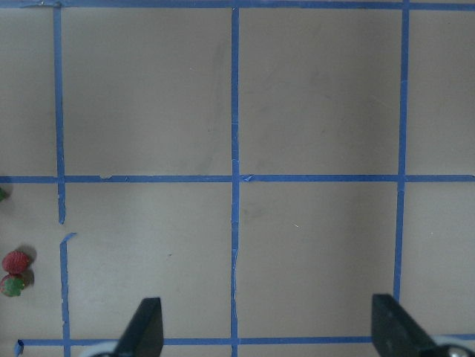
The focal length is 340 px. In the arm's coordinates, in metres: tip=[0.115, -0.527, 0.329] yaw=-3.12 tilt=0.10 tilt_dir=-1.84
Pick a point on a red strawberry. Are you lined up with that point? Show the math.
Red strawberry: pixel (15, 262)
Where the gripper would land: (243, 219)
Offset right in the image ≈ -0.312 m
Offset up in the image ≈ -0.050 m
Image right, in the arm's axes = (cos(yaw), sin(yaw)) = (cos(-3.12), sin(-3.12)) = (-1.000, -0.022)
Image up, in the arm's axes = (-sin(yaw), cos(yaw)) = (0.022, -1.000)
Move = offset right × image right + offset up × image up = -0.312 × (-1.000, -0.022) + (-0.050) × (0.022, -1.000) = (0.311, 0.057) m
New position = tip + move = (0.115, -0.527) + (0.311, 0.057) = (0.426, -0.470) m
Length of the move = √(0.311² + 0.057²) = 0.316 m
Lined up (within 0.02 m)? 0.316 ≥ 0.02, so no
